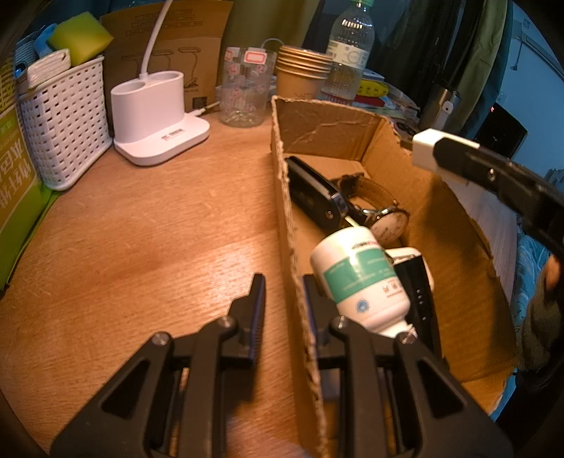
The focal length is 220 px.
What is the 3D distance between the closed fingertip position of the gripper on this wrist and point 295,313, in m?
0.047

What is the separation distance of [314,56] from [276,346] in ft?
0.945

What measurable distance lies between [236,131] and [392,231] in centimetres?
20.7

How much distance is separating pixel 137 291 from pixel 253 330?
0.279 ft

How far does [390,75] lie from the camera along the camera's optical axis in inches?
21.93

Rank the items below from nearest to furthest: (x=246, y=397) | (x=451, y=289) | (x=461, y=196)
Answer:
1. (x=246, y=397)
2. (x=451, y=289)
3. (x=461, y=196)

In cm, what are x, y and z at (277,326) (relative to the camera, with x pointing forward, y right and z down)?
(11.7, -0.1, 5.7)

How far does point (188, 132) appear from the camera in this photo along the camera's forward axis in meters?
0.205

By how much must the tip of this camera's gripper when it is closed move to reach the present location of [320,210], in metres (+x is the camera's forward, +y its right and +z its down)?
(0.019, 0.029, -0.047)

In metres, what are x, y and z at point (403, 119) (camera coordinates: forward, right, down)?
(0.462, 0.333, -0.292)

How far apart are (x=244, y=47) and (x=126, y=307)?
42.6 cm

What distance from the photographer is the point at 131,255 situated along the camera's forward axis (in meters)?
0.122

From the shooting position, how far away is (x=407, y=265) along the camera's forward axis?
0.109 m

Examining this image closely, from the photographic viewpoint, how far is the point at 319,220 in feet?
0.504

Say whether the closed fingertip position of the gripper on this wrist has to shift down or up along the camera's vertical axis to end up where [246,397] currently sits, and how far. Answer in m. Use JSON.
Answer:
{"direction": "down", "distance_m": 0.054}

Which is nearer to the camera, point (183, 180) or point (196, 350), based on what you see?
point (196, 350)

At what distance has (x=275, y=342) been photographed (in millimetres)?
111

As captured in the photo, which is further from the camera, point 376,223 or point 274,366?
point 376,223

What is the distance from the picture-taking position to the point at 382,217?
14.0cm

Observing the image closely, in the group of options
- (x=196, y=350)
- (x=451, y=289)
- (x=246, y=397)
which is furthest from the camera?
(x=451, y=289)

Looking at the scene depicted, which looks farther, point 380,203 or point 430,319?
point 380,203

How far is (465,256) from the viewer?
0.350 ft

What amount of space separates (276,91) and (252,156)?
0.396 feet

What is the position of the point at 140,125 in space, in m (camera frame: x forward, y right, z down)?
(0.173, -0.145, -0.107)

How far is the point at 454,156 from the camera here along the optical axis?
3.29 inches

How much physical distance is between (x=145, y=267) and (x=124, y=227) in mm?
41

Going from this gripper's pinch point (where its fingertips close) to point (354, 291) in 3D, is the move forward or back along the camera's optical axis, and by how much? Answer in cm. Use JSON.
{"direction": "back", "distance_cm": 3.4}
